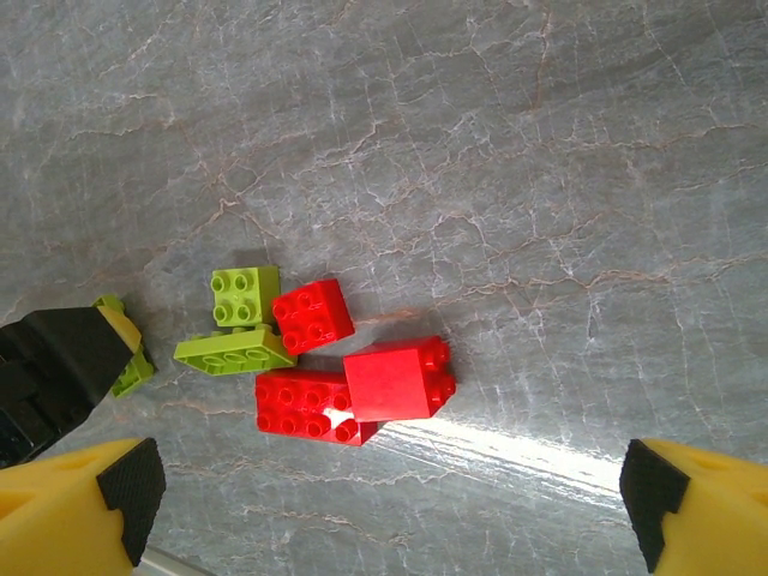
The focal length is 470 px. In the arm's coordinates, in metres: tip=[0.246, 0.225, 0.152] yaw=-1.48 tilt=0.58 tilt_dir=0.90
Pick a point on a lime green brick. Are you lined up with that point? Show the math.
Lime green brick: pixel (244, 351)
Spot straight below the gripper: (516, 342)
Error right in the image: about -0.142 m
Error up in the image: about -0.012 m
Image right, in the arm's axes = (cos(yaw), sin(yaw)) = (cos(-1.48), sin(-1.48)) = (0.091, -0.996)
Image up, in the arm's axes = (-sin(yaw), cos(yaw)) = (0.996, 0.091)
Move = error right * image right + error up * image up = -0.142 * (0.091, -0.996) + (-0.012) * (0.996, 0.091) = (-0.025, 0.140) m
Target = tip + move = (0.246, 0.225) + (-0.025, 0.140) = (0.221, 0.365) m
Distance to move = sqrt((-0.025)^2 + 0.140^2) = 0.142 m
Lined up (within 0.02 m)? 0.142 >= 0.02, so no
